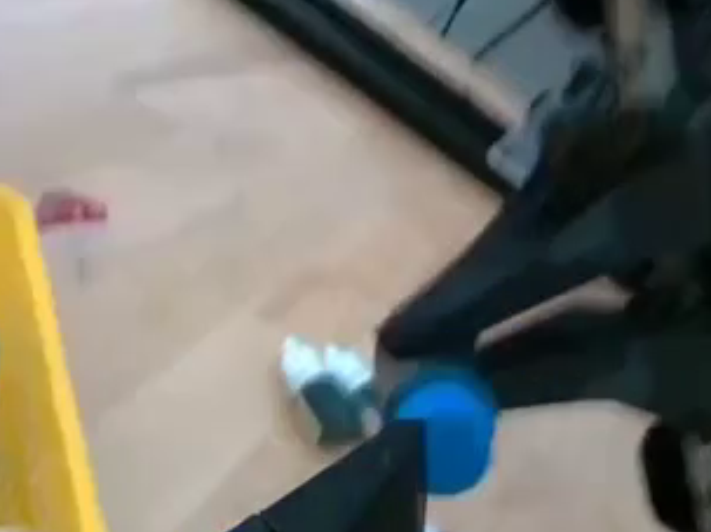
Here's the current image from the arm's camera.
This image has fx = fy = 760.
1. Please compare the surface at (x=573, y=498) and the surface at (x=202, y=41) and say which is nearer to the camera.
That's the surface at (x=573, y=498).
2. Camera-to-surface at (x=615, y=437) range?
Looks like 38.3cm.
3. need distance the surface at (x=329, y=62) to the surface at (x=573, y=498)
34.0cm
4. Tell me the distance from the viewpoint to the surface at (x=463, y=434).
I'd estimate 11.8cm.
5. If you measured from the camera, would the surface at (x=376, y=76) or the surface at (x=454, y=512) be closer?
Going with the surface at (x=454, y=512).
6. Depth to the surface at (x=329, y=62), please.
About 54.2cm.
